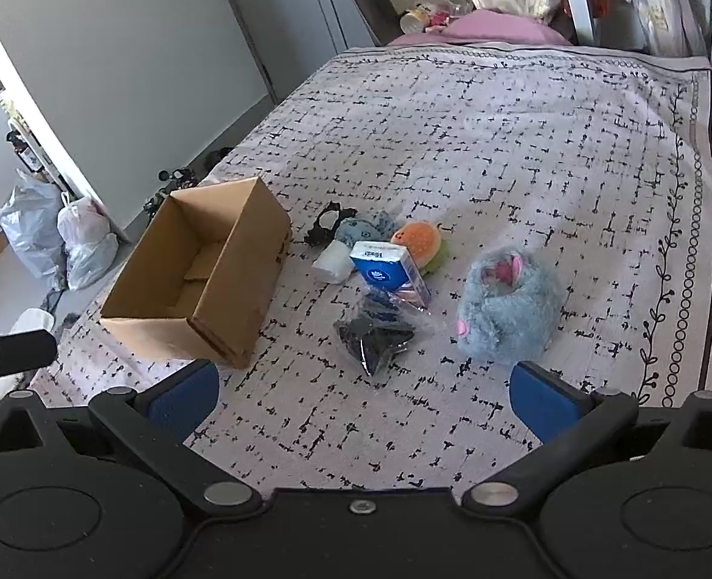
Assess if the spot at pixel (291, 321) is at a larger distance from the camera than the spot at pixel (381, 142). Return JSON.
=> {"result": false}
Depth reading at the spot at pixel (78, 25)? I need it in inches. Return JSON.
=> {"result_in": 43.7}
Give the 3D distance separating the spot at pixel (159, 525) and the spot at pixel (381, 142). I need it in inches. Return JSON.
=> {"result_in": 24.9}
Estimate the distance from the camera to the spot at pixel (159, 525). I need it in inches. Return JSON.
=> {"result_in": 1.9}
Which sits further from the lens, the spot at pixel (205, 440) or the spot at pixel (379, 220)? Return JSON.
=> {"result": "spot at pixel (379, 220)"}
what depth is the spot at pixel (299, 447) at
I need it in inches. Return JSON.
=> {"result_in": 14.6}
